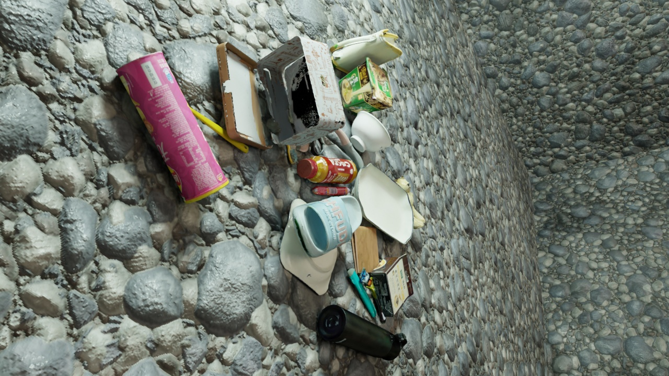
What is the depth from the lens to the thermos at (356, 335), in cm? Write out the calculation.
Edges: (317, 317), (399, 353)
Actual size across the view ≈ 18.5 cm
Size in the image = √((399 − 317)² + (353 − 317)²) = 90 px
Focal length ≈ 480 px
Depth = focal length × actual size ÷ size in the image = 480 × 18.5 ÷ 90 = 98.7 cm
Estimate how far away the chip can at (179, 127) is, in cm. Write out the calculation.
Edges: (137, 58), (208, 195)
Actual size across the view ≈ 22.5 cm
Size in the image = √((208 − 137)² + (195 − 58)²) = 154 px
Depth = focal length × actual size ÷ size in the image = 480 × 22.5 ÷ 154 = 70.1 cm
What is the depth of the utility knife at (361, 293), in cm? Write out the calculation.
Edges: (349, 268), (376, 317)
Actual size across the view ≈ 12.6 cm
Size in the image = √((376 − 349)² + (317 − 268)²) = 56 px
Depth = focal length × actual size ÷ size in the image = 480 × 12.6 ÷ 56 = 108.0 cm
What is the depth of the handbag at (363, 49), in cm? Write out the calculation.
Edges: (331, 55), (398, 37)
Actual size across the view ≈ 17.8 cm
Size in the image = √((398 − 331)² + (55 − 37)²) = 69 px
Depth = focal length × actual size ÷ size in the image = 480 × 17.8 ÷ 69 = 123.8 cm
